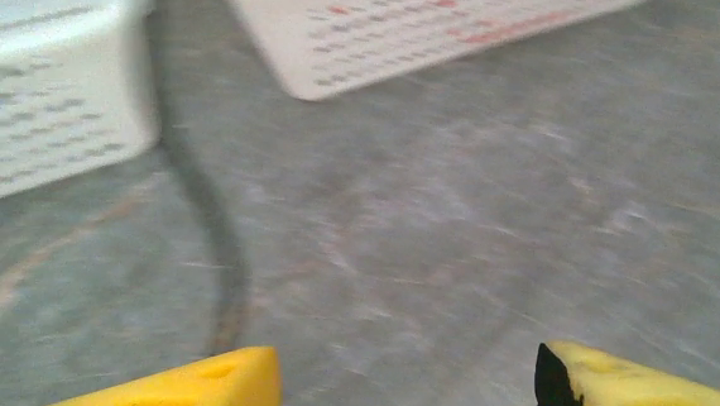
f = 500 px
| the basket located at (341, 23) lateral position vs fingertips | left by 33 mm |
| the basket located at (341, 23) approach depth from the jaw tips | 192 mm |
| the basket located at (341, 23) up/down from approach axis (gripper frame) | up by 36 mm |
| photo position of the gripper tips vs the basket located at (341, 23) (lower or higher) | lower |
